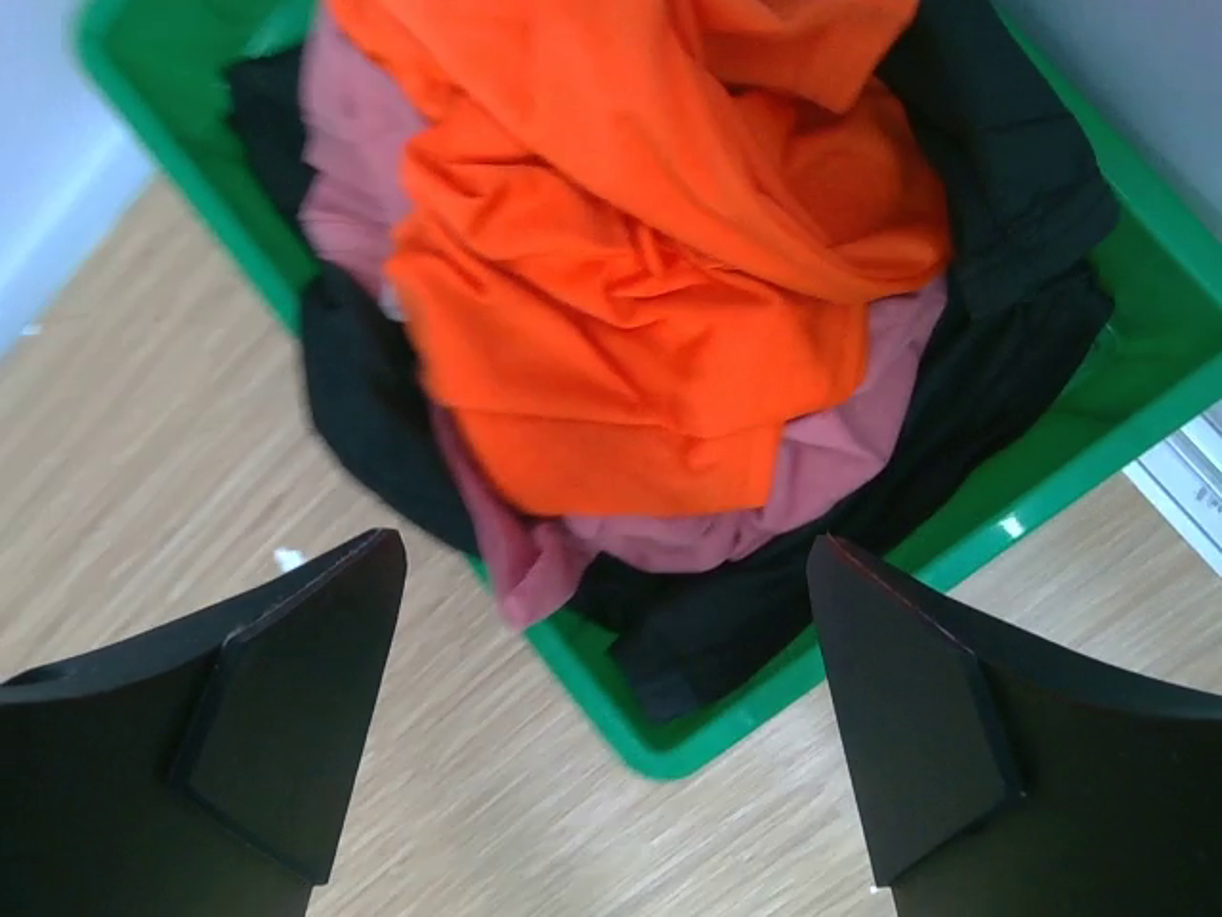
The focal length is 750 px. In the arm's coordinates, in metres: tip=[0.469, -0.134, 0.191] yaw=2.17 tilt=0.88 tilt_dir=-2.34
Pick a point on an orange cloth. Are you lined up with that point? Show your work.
Orange cloth: at (642, 258)
Spot straight below the gripper: (687, 501)
Error right in the image: about -0.012 m
Error up in the image: about 0.082 m
Image right, in the arm's axes = (cos(yaw), sin(yaw)) = (cos(2.17), sin(2.17)) = (-0.564, 0.826)
Image up, in the arm's axes = (-sin(yaw), cos(yaw)) = (-0.826, -0.564)
Move = error right * image right + error up * image up = -0.012 * (-0.564, 0.826) + 0.082 * (-0.826, -0.564) = (-0.061, -0.056) m
Target = tip + move = (0.469, -0.134) + (-0.061, -0.056) = (0.408, -0.190) m
Length of the move = sqrt((-0.061)^2 + (-0.056)^2) = 0.083 m
Lined up (within 0.02 m)? 0.083 >= 0.02, so no
